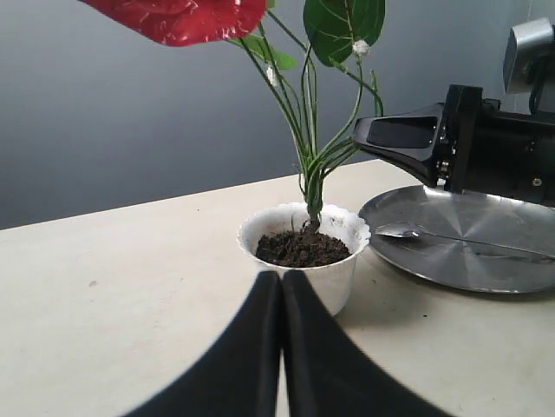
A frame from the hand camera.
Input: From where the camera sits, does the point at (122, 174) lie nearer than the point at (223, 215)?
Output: no
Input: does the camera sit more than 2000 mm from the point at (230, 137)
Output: no
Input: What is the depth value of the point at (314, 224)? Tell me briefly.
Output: Depth: 469 mm.
